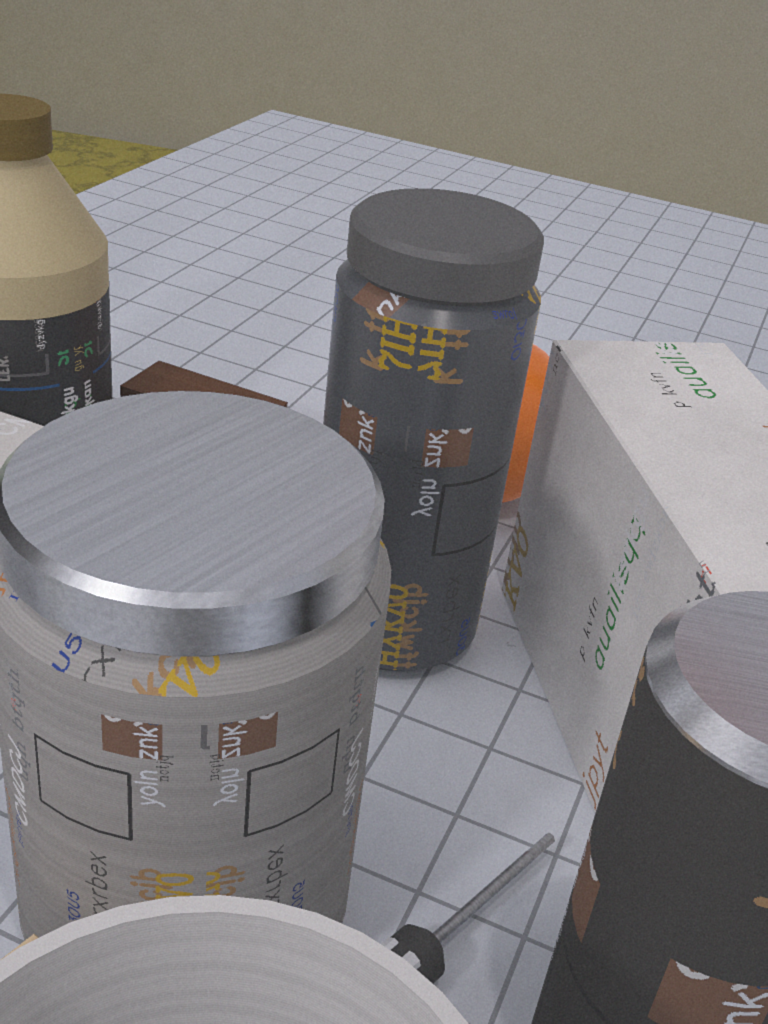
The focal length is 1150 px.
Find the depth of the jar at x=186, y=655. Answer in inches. Roughly 8.2 in.
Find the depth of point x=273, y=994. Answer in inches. Roughly 7.1 in.
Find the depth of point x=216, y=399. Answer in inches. Roughly 10.3 in.
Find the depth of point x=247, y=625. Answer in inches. Roughly 8.2 in.
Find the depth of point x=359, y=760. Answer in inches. Roughly 10.1 in.
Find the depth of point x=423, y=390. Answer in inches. Roughly 12.8 in.
